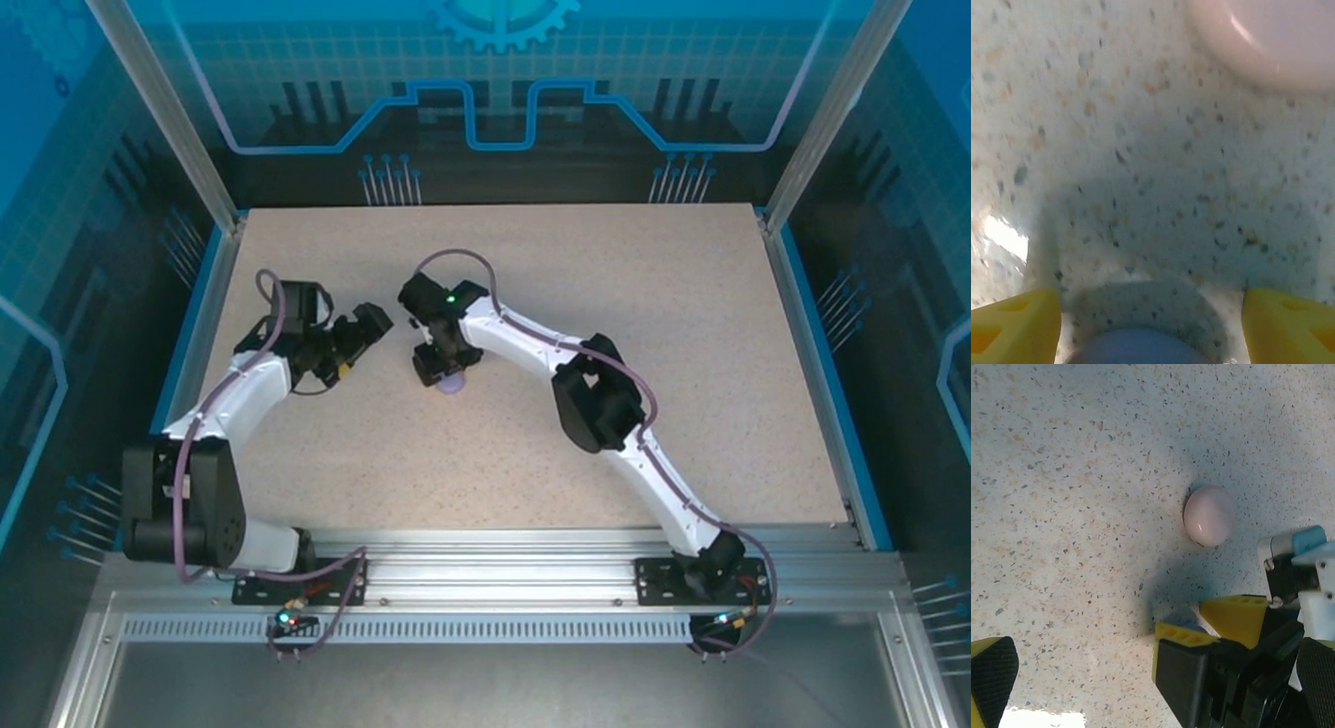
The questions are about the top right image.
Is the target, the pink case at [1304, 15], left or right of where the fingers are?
Pretty sure it's right.

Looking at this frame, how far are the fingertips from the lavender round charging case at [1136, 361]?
Roughly 1.5 cm.

